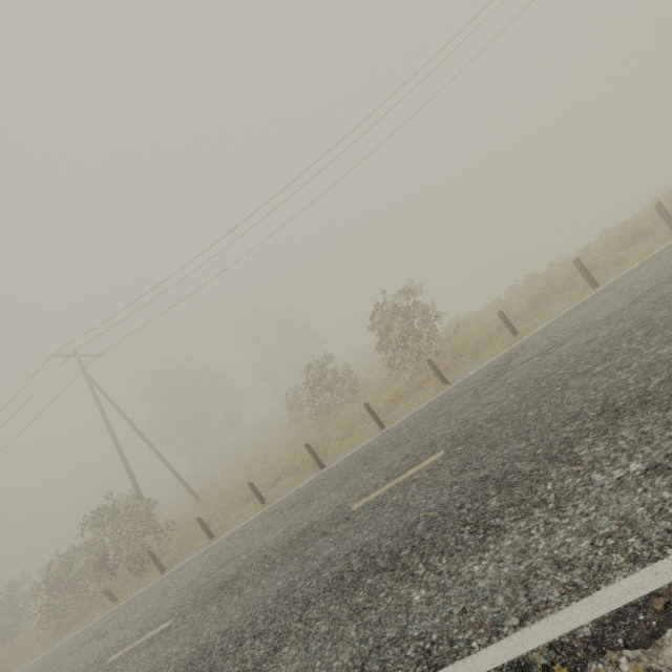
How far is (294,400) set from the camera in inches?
907

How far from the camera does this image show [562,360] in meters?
6.70

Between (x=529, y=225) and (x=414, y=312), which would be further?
(x=529, y=225)

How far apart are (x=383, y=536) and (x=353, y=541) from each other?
72 centimetres

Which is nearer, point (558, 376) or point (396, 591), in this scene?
point (396, 591)

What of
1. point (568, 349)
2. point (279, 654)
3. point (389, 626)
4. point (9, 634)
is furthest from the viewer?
point (9, 634)

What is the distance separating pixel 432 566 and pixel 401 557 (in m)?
0.60

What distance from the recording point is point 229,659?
5227 millimetres

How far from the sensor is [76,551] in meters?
16.8

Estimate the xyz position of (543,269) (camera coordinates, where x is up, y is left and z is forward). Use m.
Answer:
(3.75, -11.68, 18.92)

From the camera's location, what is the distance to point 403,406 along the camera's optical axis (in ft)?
38.8

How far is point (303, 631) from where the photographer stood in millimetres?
4730

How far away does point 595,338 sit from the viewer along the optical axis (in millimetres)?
6609

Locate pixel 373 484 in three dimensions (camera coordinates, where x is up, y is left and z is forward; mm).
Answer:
(-3214, -806, 7270)

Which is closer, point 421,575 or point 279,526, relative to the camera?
point 421,575

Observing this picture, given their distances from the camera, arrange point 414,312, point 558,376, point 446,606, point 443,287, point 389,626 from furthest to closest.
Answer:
1. point 443,287
2. point 414,312
3. point 558,376
4. point 389,626
5. point 446,606

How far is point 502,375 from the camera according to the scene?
8.03 meters

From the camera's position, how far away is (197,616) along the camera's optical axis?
7113 mm

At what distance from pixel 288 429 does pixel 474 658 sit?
864 inches
